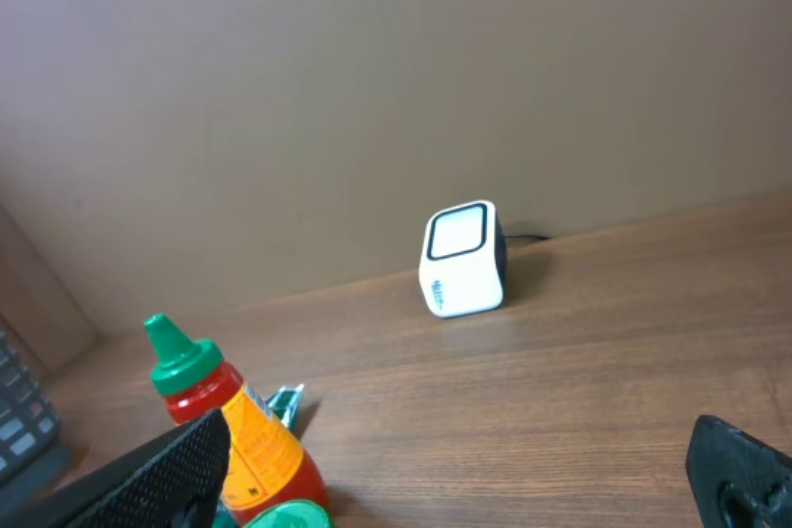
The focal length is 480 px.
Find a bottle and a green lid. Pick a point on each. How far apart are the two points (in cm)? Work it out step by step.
Bottle: pixel (273, 477), depth ~ 30.9 cm
Green lid: pixel (191, 358), depth ~ 28.5 cm
Gap in the image plane ~ 9.2 cm
Depth gap = 30.9 - 28.5 = 2.4 cm
Straight-line distance = sqrt(gap in the image plane**2 + depth gap**2) = sqrt(9.2**2 + 2.4**2) = 9.5 cm
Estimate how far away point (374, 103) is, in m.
0.603
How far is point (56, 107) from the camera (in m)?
0.723
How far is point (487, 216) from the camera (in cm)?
55.6
